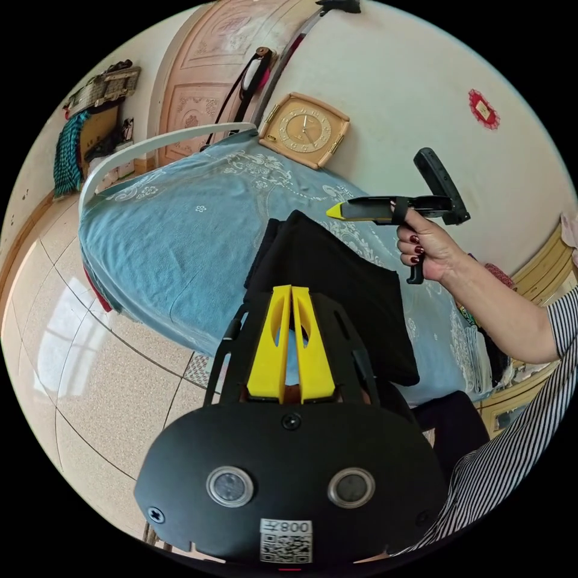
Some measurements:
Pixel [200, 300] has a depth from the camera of 11.7 in.
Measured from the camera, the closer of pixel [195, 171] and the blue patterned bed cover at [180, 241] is the blue patterned bed cover at [180, 241].
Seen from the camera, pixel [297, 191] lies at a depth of 25.7 in.
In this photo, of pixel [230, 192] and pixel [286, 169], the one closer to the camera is pixel [230, 192].
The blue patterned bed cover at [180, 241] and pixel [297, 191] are 21.1 in apart.
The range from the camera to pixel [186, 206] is 14.9 in.
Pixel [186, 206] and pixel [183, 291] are 10.5 in apart.
